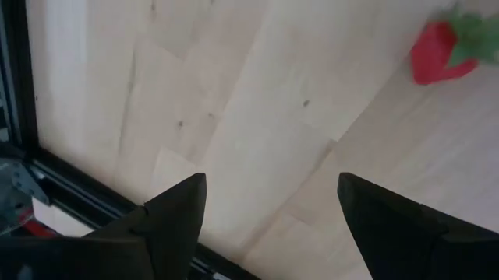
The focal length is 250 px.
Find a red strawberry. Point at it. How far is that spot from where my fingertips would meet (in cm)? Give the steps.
Where the fingertips would meet: at (274, 186), depth ≈ 11.0 cm
Red strawberry: at (437, 40), depth ≈ 13.0 cm
Ahead = object depth - fingertip depth = 13.0 - 11.0 = 2.0 cm
Right of the fingertips ≈ 8.7 cm
Down from the fingertips ≈ -7.3 cm
Distance = sqrt(ahead^2 + right^2 + down^2) = sqrt(2.0^2 + 8.7^2 + (-7.3)^2) = 11.5 cm
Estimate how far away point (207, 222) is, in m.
0.30
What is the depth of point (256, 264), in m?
0.31
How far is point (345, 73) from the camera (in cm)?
17.6
